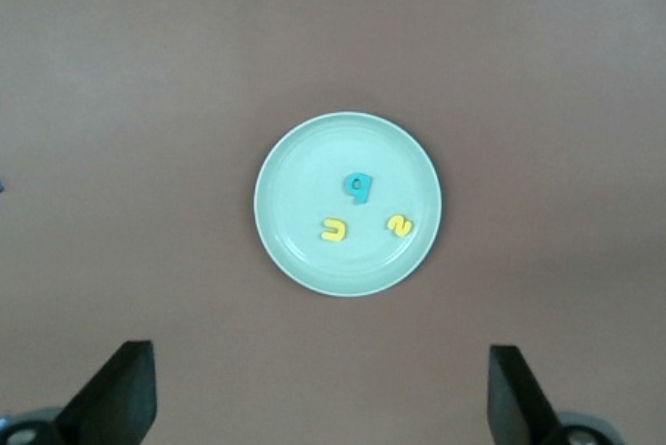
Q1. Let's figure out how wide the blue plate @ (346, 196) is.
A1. 19.9 centimetres.

